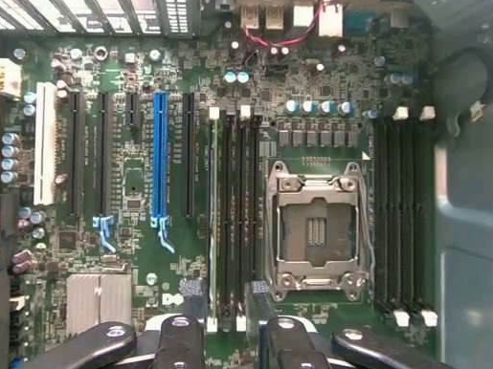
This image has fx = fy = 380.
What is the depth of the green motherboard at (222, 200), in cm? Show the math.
Physical size ≈ 27.2 cm
Opposite edges: (24, 205), (390, 196)
Apparent size = √((390 - 24)² + (205 - 196)²) = 366 px
Distance = focal length × physical size / apparent size = 380 × 27.2 / 366 = 28.2 cm
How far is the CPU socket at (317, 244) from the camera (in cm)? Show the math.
Physical size ≈ 8.3 cm
Opposite edges: (317, 175), (318, 289)
Apparent size = √((318 - 317)² + (289 - 175)²) = 114 px
Distance = focal length × physical size / apparent size = 380 × 8.3 / 114 = 27.7 cm
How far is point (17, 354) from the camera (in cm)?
26.6
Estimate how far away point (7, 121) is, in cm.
27.8
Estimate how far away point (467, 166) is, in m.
0.26
